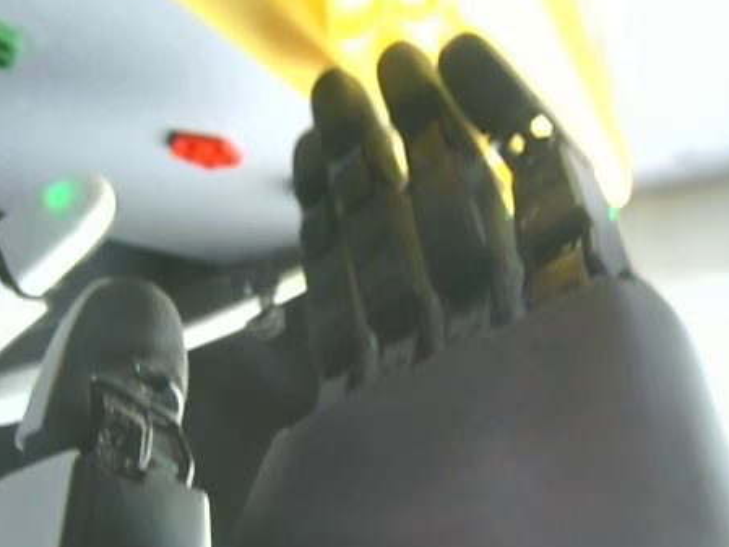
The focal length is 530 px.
**Which is at less depth: the point at x=664, y=292 or the point at x=634, y=142? Answer in a sentence.**
The point at x=634, y=142 is nearer.

**i need the depth for the point at x=677, y=294
Give it in inches. Tell me briefly.**
Maybe 15.4 in.

**Could you check if the point at x=166, y=226 is closer to the camera than 34 in?**
yes

